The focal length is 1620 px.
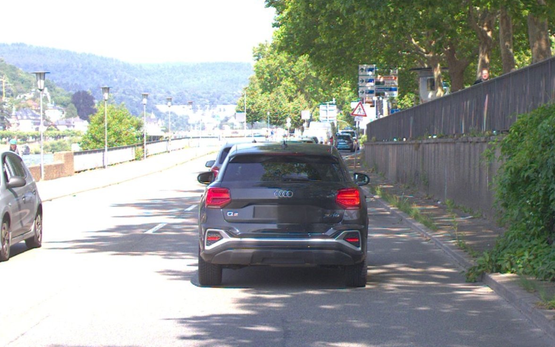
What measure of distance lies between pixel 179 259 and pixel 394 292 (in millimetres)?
5158

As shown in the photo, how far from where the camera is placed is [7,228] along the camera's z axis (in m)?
21.1

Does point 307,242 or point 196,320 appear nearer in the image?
point 196,320

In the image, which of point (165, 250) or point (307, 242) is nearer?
point (307, 242)

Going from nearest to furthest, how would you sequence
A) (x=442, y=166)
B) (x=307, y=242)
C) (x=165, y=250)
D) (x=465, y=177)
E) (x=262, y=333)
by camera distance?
(x=262, y=333) → (x=307, y=242) → (x=165, y=250) → (x=465, y=177) → (x=442, y=166)

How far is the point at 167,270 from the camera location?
63.2 ft

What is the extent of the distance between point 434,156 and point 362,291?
27.1 metres

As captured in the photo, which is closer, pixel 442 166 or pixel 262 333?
pixel 262 333

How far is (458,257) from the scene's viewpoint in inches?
843

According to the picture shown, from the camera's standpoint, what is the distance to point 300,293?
1652cm

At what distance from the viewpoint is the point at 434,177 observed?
43.7 metres

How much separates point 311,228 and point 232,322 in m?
2.40

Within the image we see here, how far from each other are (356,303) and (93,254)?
7196 millimetres

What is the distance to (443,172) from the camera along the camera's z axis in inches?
1593

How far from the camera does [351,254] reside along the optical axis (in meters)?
16.2

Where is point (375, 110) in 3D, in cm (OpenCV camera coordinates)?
(470, -303, 7771)

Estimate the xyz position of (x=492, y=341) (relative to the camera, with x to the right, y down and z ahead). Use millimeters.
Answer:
(1693, 1315, 12739)

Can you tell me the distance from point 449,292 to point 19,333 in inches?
212

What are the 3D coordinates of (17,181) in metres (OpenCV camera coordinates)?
(-3.68, 0.11, 23.09)

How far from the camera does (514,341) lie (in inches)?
507

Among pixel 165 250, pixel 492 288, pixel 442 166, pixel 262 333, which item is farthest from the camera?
pixel 442 166

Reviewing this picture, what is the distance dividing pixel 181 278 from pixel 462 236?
7.10 meters

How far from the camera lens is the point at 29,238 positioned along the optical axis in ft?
71.1
